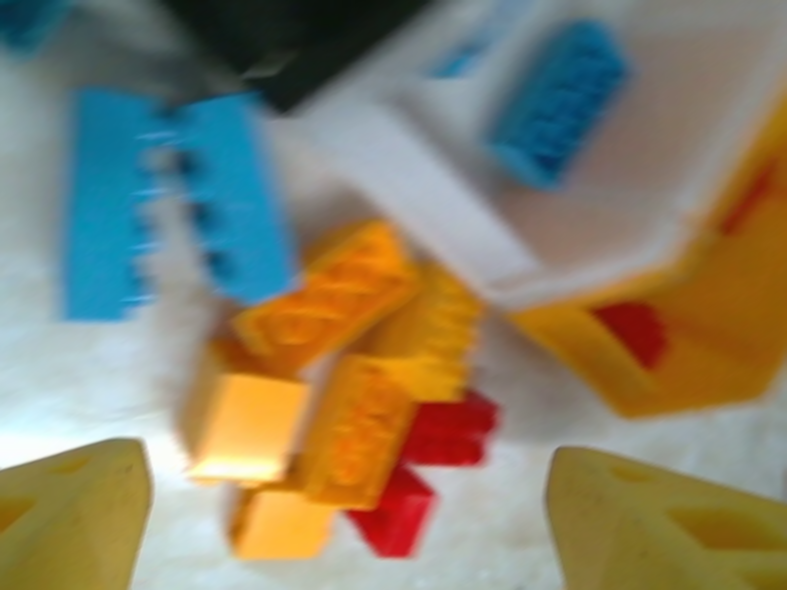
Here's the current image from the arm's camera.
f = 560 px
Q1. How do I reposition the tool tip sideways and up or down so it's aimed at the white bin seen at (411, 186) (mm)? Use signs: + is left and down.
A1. (-20, -16)

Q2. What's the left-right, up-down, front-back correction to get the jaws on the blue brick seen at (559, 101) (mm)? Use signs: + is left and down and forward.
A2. (-85, -34, 162)

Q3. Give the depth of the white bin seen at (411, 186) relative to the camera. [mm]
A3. 183

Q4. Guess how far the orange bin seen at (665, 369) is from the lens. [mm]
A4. 281

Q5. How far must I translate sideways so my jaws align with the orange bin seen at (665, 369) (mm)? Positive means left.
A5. -161

